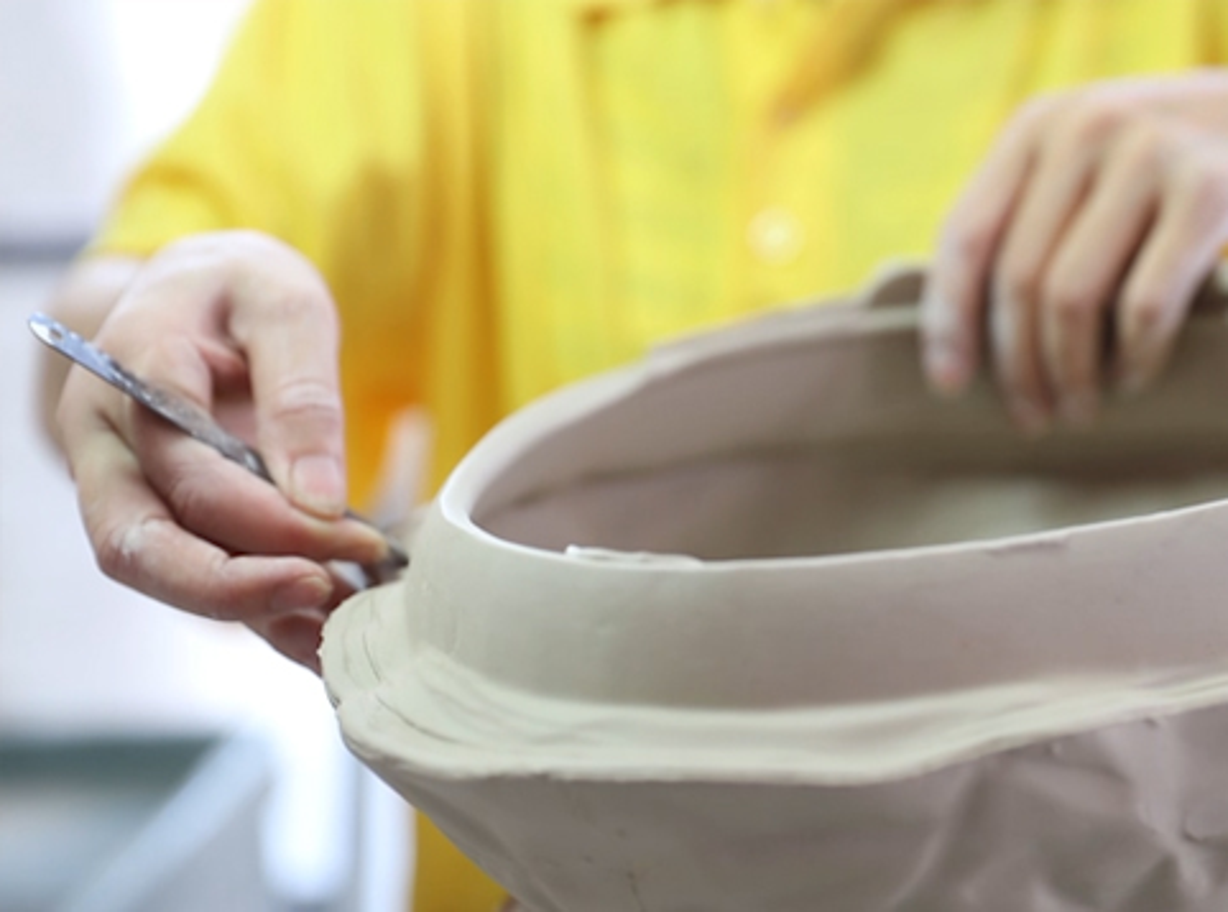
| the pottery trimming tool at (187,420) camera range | 57.7 centimetres |
